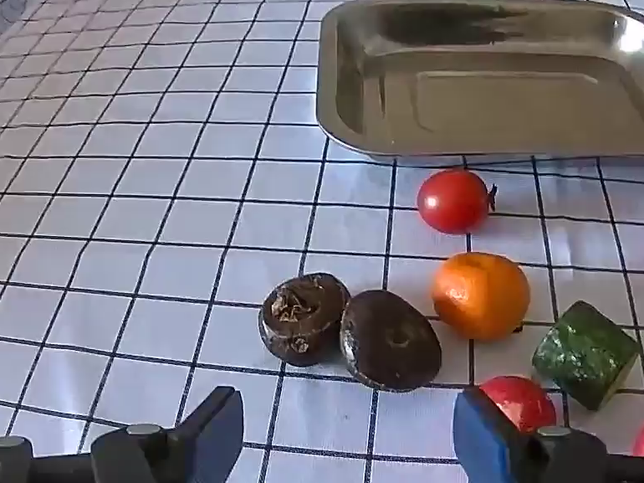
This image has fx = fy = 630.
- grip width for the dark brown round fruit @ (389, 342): 41 mm.
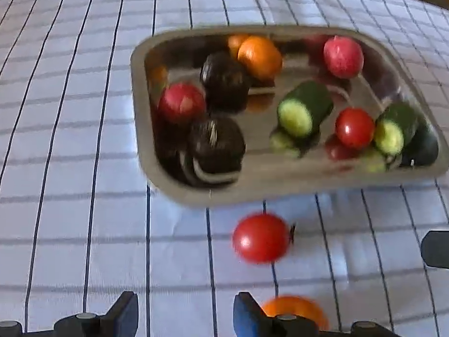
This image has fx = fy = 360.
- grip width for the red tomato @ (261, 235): 37 mm.
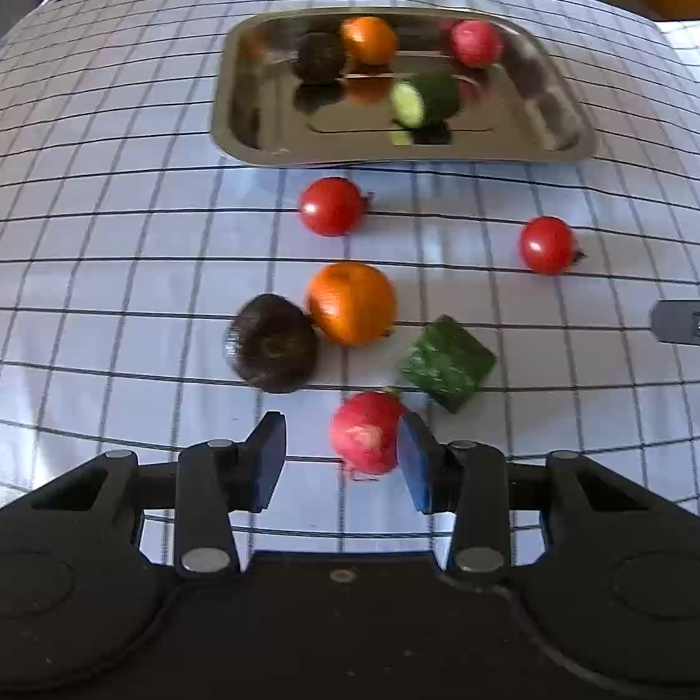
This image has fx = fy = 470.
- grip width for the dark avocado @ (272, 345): 43 mm.
